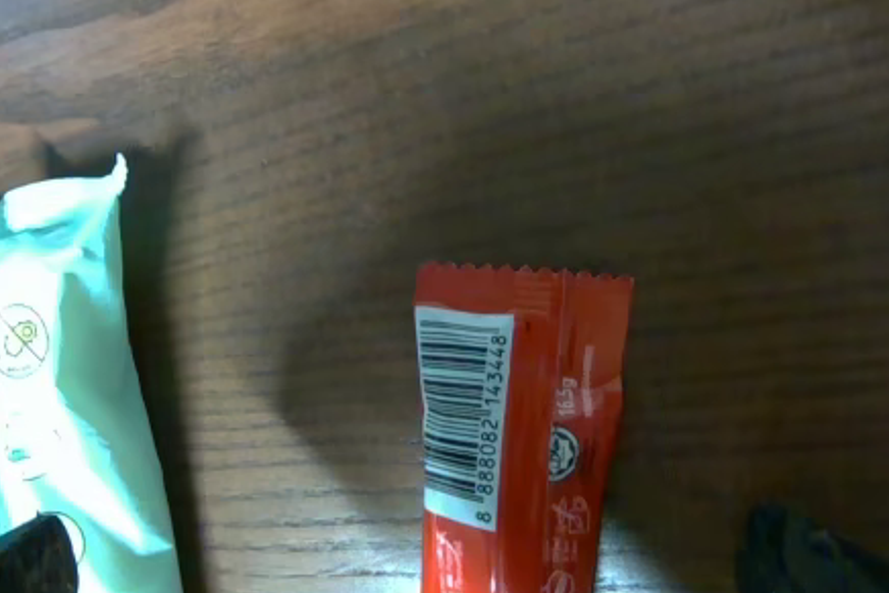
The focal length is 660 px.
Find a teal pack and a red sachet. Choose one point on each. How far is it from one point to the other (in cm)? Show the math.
Teal pack: at (7, 430), depth ≈ 11.8 cm
Red sachet: at (518, 329), depth ≈ 10.0 cm
Offset across the image ≈ 9.0 cm
Depth offset = 11.8 − 10.0 = 1.8 cm
Straight-line distance = √(offset across the image² + depth offset²) = √(9.0² + 1.8²) = 9.2 cm
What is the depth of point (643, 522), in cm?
10.3
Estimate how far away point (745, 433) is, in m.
0.097
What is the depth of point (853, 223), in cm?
9.0
